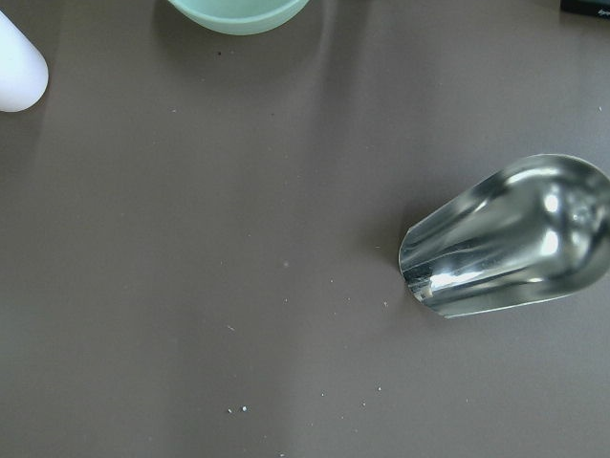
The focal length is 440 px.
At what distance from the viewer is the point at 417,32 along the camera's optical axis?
0.348 meters

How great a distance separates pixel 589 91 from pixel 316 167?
8.68 inches

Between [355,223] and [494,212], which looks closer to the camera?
[494,212]

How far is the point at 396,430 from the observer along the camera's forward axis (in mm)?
330

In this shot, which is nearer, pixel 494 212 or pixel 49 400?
pixel 494 212

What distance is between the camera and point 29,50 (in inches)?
12.75

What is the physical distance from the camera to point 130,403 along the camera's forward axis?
0.336 meters

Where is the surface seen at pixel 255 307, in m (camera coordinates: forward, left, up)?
(0.339, 0.038, -0.060)

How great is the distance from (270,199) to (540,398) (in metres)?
0.252

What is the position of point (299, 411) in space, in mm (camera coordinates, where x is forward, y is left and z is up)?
(333, 4, -137)

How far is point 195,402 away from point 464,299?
0.214 meters

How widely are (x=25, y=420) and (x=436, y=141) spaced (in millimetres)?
382

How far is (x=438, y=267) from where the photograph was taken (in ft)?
1.065

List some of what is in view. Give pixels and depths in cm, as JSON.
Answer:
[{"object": "shiny metal scoop", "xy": [505, 237], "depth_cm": 31.2}]

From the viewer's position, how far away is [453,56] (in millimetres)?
346

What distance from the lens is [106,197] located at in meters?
0.347

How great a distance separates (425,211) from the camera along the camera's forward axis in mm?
340
